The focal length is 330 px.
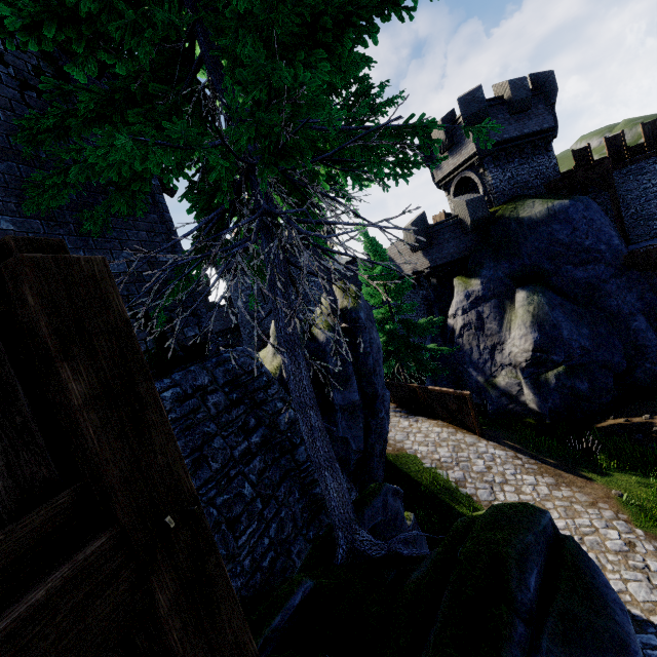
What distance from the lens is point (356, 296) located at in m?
8.85

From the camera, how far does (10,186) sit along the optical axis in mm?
4219

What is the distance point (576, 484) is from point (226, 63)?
562 inches

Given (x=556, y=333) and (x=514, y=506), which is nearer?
(x=514, y=506)

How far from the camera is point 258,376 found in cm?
691

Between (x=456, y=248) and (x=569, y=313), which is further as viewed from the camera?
(x=456, y=248)

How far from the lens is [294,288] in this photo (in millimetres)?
4723

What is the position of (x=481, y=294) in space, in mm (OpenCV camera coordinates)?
(8643, -1937, 18500)

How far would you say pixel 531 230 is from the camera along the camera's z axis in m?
18.2

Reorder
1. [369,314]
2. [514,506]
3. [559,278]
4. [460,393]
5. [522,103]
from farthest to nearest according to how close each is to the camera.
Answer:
[522,103] > [559,278] > [460,393] > [369,314] > [514,506]

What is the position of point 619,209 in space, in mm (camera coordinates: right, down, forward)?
(16819, -6852, 18984)

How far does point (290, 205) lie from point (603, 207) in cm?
2591

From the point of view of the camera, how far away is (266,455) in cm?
639

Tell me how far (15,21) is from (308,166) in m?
2.65

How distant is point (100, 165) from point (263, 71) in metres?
3.09

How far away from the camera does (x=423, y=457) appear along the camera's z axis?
12891mm

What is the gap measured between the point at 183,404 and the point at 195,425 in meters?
0.39

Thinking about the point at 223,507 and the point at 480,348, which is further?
the point at 480,348

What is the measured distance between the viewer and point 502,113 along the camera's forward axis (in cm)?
1978

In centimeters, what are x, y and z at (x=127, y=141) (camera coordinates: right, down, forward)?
(-96, -90, 157)

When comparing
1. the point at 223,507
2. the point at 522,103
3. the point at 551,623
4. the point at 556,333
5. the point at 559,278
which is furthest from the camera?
the point at 522,103

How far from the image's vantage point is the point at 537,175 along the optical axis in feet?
68.7

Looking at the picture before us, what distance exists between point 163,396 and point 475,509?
10.3 meters
